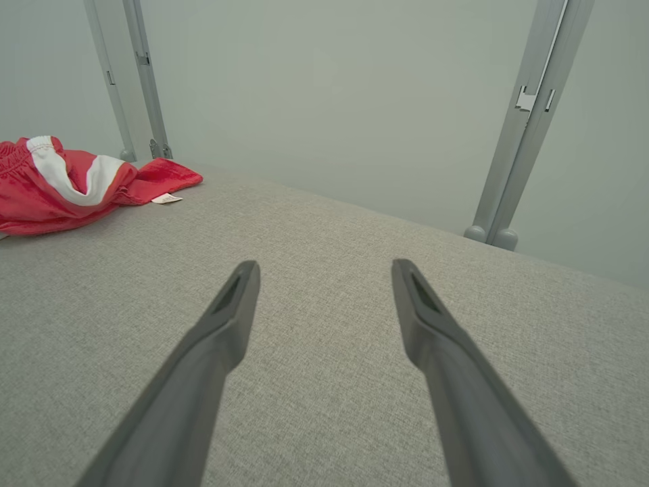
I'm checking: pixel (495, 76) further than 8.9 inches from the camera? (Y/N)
Y

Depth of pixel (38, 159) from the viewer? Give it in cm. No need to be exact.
approximately 32 centimeters

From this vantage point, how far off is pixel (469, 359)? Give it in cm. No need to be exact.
approximately 7 centimeters

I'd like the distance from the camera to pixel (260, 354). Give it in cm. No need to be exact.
approximately 23 centimeters

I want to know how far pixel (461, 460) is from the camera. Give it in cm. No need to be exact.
approximately 6 centimeters

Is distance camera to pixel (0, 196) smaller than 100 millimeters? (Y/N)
N

